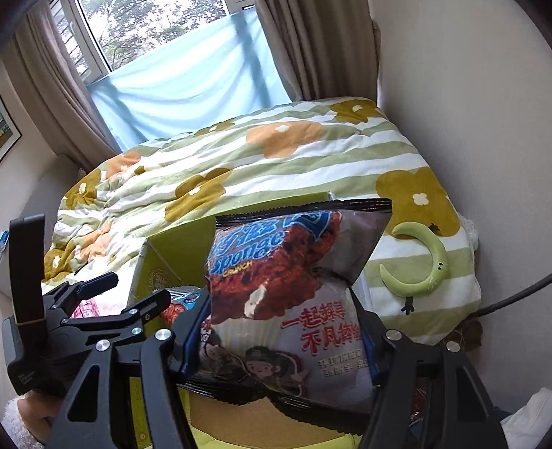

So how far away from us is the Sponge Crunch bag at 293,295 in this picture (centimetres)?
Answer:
7.4 cm.
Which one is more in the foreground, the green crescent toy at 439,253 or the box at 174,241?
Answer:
The box.
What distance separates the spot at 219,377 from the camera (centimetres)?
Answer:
7.3 cm.
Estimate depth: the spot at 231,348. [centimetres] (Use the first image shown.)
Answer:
6.7 cm.
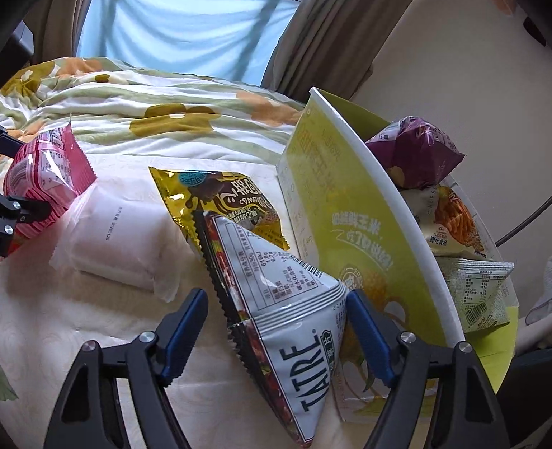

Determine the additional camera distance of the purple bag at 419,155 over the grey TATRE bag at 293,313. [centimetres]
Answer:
8.8 cm.
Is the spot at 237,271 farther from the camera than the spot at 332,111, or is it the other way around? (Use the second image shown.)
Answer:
The spot at 332,111.
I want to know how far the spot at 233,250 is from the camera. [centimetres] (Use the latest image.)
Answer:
9.3 cm.
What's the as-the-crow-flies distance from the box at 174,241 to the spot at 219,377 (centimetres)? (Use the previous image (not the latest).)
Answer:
22.7 cm.
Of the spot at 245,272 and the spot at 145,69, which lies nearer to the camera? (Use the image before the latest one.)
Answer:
The spot at 245,272.
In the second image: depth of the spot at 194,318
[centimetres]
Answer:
8.7 cm.
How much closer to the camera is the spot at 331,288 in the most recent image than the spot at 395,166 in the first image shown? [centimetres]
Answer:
51.7 cm.
